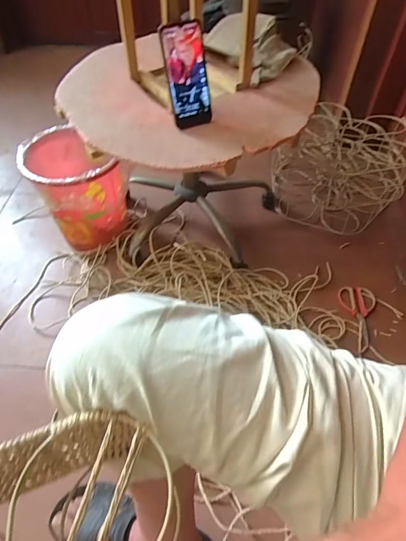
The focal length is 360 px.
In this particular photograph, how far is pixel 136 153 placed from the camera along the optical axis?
0.628 m

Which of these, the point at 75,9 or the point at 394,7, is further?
the point at 75,9

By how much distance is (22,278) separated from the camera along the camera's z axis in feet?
3.103

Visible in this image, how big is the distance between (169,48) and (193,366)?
0.544m

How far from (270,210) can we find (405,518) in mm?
987

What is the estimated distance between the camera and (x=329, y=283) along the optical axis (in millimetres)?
928

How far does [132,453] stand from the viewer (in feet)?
0.877

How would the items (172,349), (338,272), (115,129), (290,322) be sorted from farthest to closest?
(338,272)
(290,322)
(115,129)
(172,349)

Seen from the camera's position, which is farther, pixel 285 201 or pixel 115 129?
pixel 285 201

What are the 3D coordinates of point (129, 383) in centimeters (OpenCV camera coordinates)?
(-5.5, 8.5, 26.9)

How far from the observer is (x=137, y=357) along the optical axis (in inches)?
10.78

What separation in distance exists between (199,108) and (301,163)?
0.603 metres

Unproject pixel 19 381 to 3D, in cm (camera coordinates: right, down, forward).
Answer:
(-40.1, 24.3, 78.1)

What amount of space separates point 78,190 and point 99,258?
0.223 metres

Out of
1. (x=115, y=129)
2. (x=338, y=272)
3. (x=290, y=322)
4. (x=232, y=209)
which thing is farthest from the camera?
(x=232, y=209)

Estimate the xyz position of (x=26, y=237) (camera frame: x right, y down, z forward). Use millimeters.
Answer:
(-503, -94, 1018)

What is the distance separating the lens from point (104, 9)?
1.849 m

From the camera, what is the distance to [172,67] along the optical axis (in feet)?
1.999

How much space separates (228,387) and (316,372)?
78 millimetres

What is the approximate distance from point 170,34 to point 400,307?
0.785 meters

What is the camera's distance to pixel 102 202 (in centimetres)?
89.4

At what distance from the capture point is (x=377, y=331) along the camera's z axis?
2.803 ft

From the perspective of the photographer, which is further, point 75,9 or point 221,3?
point 75,9
